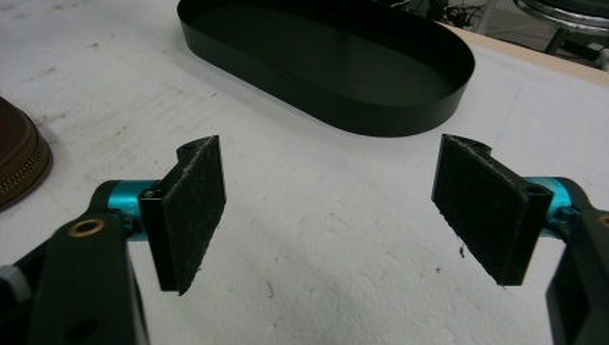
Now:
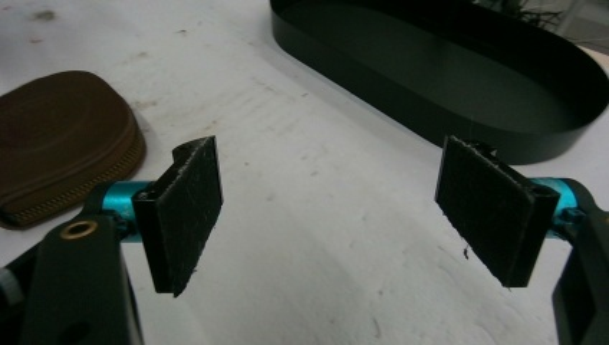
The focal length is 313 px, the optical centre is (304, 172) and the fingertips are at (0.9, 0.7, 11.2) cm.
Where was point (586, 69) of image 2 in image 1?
[460, 49]
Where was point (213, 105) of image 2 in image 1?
[124, 112]
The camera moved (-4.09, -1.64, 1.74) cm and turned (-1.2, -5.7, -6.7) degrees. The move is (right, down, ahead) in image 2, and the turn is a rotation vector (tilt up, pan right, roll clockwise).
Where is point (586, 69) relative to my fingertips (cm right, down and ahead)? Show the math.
Same point in image 1: (460, 49)
Lens distortion: small
Corrected for the turn = (460, 49) rotated by (1.2, 5.7, 6.7) degrees = (518, 56)
Shift in x = 518 - 586 = -68 px
Pixels from centre = 518 - 304 = 214 px
Depth = (focal length * move right - pixels from centre * move ahead) / shift = (313 * (-4.09) - 214 * 1.74) / (-68) = (-1280.17 - 372.36) / (-68) = -1652.53 / (-68) = 24.3 cm
Right of the camera ~ 22.1 cm
Down from the camera ~ -8.0 cm
Offset = (right, down, depth) - fingertips = (22.1, -8.0, 24.3) - (0.9, 0.7, 11.2) = (21.2, -8.7, 13.1) cm
Is that point where the fingertips would close? no
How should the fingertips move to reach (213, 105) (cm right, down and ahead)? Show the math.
Same point in image 1: (124, 112)
Lens distortion: small
Corrected for the turn = (124, 112) rotated by (1.2, 5.7, 6.7) degrees = (171, 90)
Shift in x = 171 - 213 = -42 px
Pixels from centre = 171 - 304 = -133 px
Depth = (focal length * move right - pixels from centre * move ahead) / shift = (313 * (-4.09) - (-133) * 1.74) / (-42) = (-1280.17 - (-231.42)) / (-42) = -1048.75 / (-42) = 25.0 cm
Right of the camera = (x - centre x) * depth / focal length = (213 - 304) * 25.0 / 313 = -7.3 cm
Down from the camera = (y - centre y) * depth / focal length = (105 - 172) * 25.0 / 313 = -5.4 cm
Offset = (right, down, depth) - fingertips = (-7.3, -5.4, 25.0) - (0.9, 0.7, 11.2) = (-8.2, -6.1, 13.8) cm
Is that point where the fingertips would close? no
